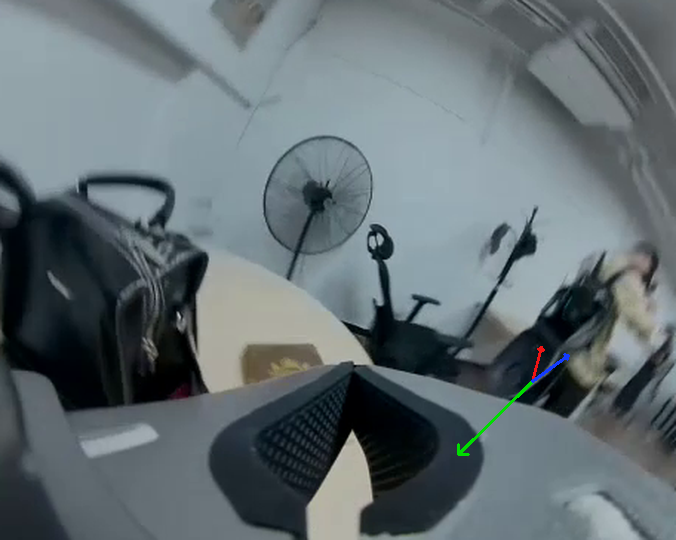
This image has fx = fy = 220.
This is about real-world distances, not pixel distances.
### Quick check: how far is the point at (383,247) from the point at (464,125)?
about 4.3 ft

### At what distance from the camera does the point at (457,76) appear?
about 4.2 ft

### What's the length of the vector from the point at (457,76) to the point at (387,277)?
about 5.9 ft

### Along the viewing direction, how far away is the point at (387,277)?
about 3.4 ft

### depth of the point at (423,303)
about 5.3 ft

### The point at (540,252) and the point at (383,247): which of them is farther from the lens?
the point at (540,252)

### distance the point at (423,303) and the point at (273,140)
about 5.6 ft

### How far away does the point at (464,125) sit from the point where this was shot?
about 4.7 ft

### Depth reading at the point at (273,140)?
about 5.2 ft

